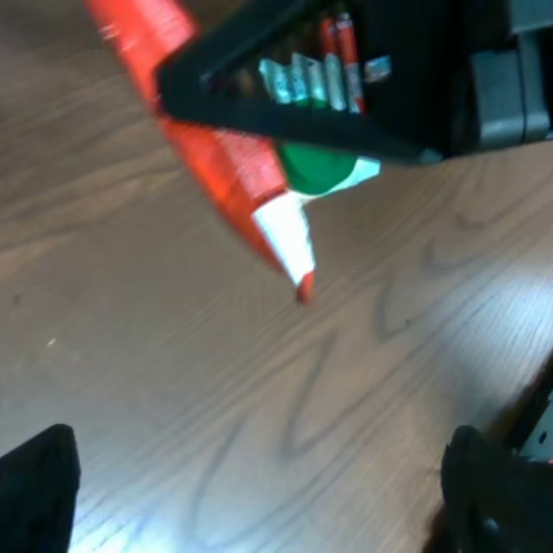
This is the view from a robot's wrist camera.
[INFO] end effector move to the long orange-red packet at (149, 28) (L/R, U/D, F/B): left: 3 centimetres; up: 7 centimetres; forward: 9 centimetres
